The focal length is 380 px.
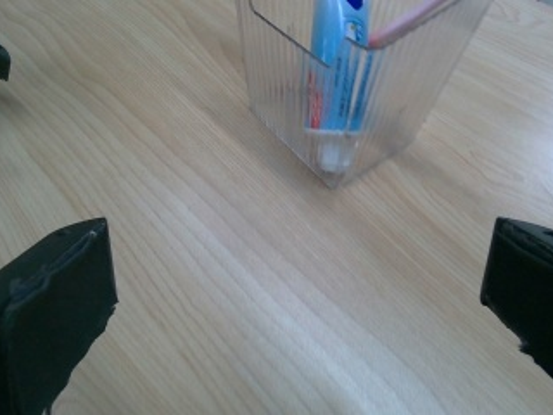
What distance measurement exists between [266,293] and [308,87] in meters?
0.114

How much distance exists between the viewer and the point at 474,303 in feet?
0.672

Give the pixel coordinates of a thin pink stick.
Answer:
(406, 23)

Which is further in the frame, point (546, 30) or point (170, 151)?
point (546, 30)

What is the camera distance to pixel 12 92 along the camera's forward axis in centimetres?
29.5

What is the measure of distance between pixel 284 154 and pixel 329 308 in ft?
0.361

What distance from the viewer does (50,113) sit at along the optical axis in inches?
11.09

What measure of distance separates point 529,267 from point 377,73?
0.122 metres

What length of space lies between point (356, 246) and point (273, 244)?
0.160 ft

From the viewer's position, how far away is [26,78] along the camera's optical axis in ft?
0.999

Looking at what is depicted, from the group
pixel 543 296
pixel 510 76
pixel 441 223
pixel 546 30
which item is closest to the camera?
pixel 543 296

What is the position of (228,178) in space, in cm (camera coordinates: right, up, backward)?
(-3.2, 1.9, -24.9)

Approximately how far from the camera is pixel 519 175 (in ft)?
0.828

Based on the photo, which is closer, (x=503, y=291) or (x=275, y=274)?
(x=503, y=291)

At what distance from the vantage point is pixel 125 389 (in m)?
0.179

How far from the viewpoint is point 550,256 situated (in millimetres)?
73

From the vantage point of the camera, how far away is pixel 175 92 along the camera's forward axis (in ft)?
0.966

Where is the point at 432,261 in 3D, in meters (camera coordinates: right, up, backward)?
(0.089, -0.031, -0.218)
